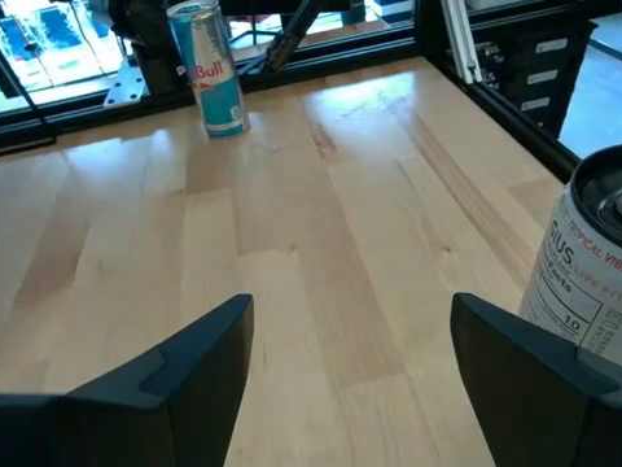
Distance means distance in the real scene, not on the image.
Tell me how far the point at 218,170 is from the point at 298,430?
0.923 ft

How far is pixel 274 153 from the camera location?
17.48 inches

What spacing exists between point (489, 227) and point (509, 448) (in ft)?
0.895

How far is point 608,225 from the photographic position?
0.374 ft

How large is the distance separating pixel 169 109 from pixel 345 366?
0.437 meters

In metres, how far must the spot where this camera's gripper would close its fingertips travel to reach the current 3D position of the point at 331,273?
0.205

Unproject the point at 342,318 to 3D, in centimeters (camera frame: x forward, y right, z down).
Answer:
(28.4, 2.1, 5.7)

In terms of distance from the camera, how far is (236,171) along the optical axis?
42.8 cm

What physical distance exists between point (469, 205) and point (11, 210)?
453mm

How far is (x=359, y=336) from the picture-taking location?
0.892 feet

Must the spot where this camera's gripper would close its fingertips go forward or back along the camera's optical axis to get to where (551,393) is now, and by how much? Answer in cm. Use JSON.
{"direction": "back", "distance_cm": 4.3}

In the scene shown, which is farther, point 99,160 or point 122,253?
point 99,160

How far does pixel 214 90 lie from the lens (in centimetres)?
44.3

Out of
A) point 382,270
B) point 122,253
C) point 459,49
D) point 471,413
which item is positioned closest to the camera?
point 471,413

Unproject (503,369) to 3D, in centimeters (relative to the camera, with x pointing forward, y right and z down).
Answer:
(8.0, 3.7, 2.6)

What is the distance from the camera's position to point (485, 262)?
0.993 ft

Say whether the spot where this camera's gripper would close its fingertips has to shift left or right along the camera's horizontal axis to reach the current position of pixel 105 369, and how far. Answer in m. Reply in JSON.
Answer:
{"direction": "left", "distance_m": 0.147}

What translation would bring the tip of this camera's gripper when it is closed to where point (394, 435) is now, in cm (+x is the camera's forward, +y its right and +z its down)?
(11.5, 3.6, 8.9)

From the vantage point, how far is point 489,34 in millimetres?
574

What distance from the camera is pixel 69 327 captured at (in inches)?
12.14

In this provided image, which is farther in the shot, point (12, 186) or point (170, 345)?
point (12, 186)

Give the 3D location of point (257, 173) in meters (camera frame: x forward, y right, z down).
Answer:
(0.422, -0.054, -0.060)

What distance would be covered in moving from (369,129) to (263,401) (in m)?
0.312

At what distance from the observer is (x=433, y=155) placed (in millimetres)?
408

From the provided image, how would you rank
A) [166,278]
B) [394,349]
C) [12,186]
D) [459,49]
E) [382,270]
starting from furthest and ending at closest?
[459,49] → [12,186] → [166,278] → [382,270] → [394,349]

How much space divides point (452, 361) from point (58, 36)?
128.67 inches

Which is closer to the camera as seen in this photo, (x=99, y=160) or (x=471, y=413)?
(x=471, y=413)
